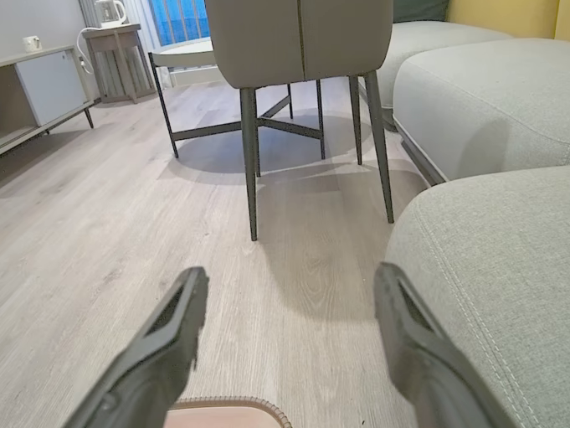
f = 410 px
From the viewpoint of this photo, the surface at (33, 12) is 280 cm away.
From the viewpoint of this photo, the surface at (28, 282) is 115 cm away.
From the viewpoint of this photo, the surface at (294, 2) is 87 cm away.
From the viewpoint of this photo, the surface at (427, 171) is 136 cm away.
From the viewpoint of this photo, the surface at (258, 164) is 157 cm away.
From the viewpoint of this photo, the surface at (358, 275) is 95 cm away.
